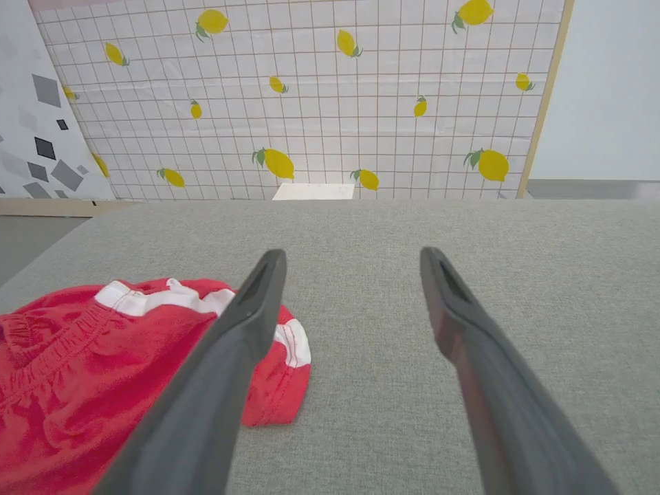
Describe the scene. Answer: A crumpled red garment with white trim lies on the left of a grey surface. Two dark gripper fingers reach in from the bottom of the view. Behind the surface is a white gridded backdrop printed with yellow lemons, with a panel of grey squares to the left.
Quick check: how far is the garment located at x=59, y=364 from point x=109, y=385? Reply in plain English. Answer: Estimated: 4.2 centimetres.
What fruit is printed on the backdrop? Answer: Yellow lemons
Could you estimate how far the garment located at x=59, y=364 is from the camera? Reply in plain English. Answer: About 19.0 centimetres from the camera.
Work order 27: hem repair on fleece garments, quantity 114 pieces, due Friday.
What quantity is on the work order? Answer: 114 pieces
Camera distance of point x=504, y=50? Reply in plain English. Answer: 67.0 centimetres, roughly.
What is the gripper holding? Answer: Nothing, it's open and empty
